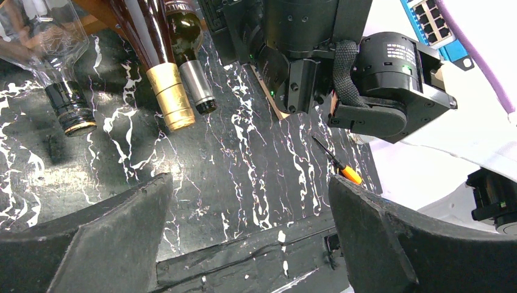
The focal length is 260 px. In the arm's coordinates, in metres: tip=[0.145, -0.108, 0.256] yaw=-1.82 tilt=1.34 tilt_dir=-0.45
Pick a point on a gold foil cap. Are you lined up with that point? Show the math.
Gold foil cap: at (164, 73)
Spot straight below the gripper: (121, 220)
Error right in the image ~ -0.024 m (measured in the arm's xy plane; from this camera angle, the point appears right of the landing spot)
Error up in the image ~ 0.122 m
Image right, in the arm's axes = (cos(yaw), sin(yaw)) = (cos(-1.82), sin(-1.82)) = (-0.247, -0.969)
Image up, in the arm's axes = (-sin(yaw), cos(yaw)) = (0.969, -0.247)
Move = error right * image right + error up * image up = -0.024 * (-0.247, -0.969) + 0.122 * (0.969, -0.247) = (0.124, -0.007) m
Target = tip + move = (0.145, -0.108) + (0.124, -0.007) = (0.269, -0.115) m
Distance to move = sqrt(0.124**2 + (-0.007)**2) = 0.124 m
Lined up (within 0.02 m)? 0.124 >= 0.02, so no
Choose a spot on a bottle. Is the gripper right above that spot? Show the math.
Bottle: at (185, 30)
Spot straight below the gripper: (121, 220)
Error right in the image ~ 0.007 m
Error up in the image ~ 0.231 m
Image right, in the arm's axes = (cos(yaw), sin(yaw)) = (cos(-1.82), sin(-1.82)) = (-0.247, -0.969)
Image up, in the arm's axes = (-sin(yaw), cos(yaw)) = (0.969, -0.247)
Move = error right * image right + error up * image up = 0.007 * (-0.247, -0.969) + 0.231 * (0.969, -0.247) = (0.222, -0.064) m
Target = tip + move = (0.145, -0.108) + (0.222, -0.064) = (0.367, -0.172) m
Distance to move = sqrt(0.222**2 + (-0.064)**2) = 0.231 m
Lined up (within 0.02 m)? 0.231 >= 0.02, so no
